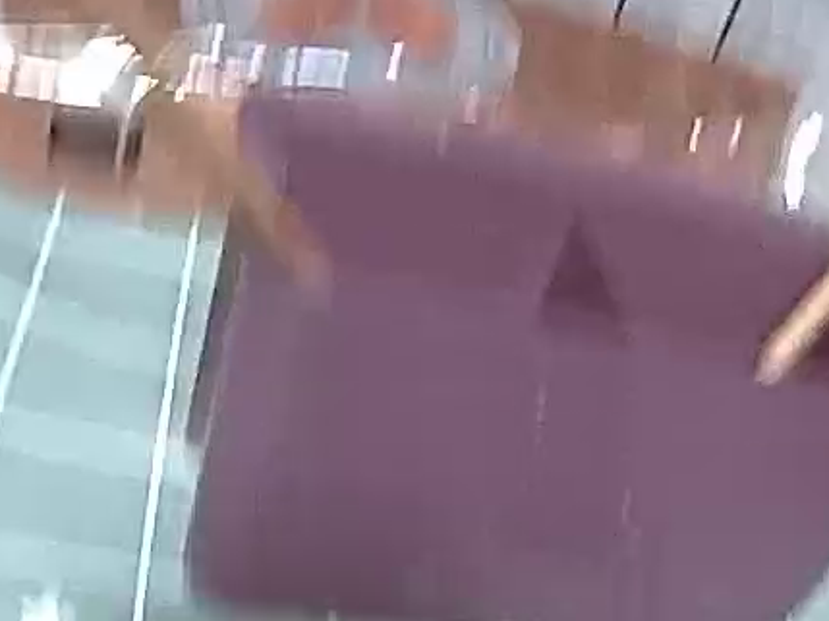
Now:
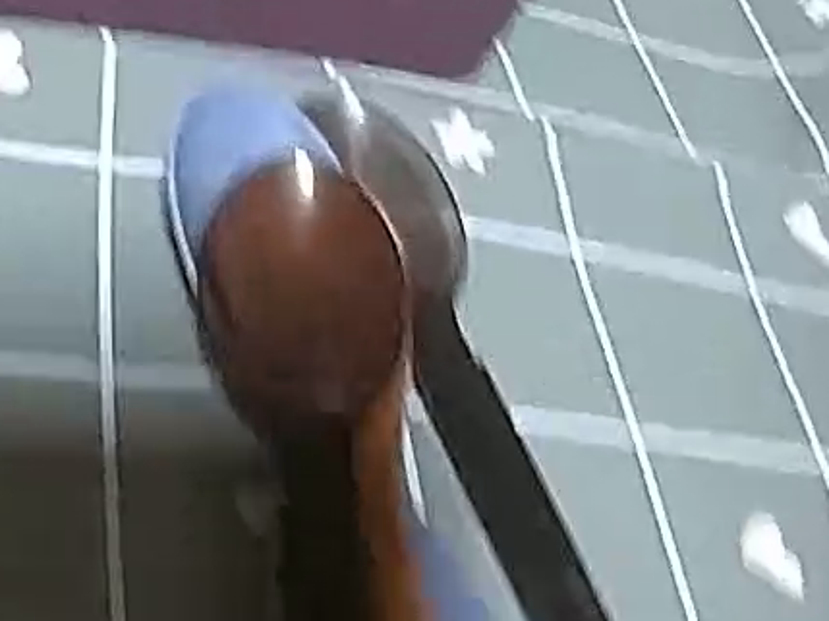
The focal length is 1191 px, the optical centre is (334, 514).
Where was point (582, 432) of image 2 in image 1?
out of view
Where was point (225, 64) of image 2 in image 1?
out of view
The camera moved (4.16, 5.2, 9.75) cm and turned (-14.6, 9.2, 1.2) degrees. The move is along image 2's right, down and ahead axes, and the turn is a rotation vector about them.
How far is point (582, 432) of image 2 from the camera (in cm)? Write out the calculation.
In image 1: out of view, so can't triangulate
Estimated depth ≈ 21.5 cm
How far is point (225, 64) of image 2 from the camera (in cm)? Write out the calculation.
In image 1: out of view, so can't triangulate
Estimated depth ≈ 23.2 cm
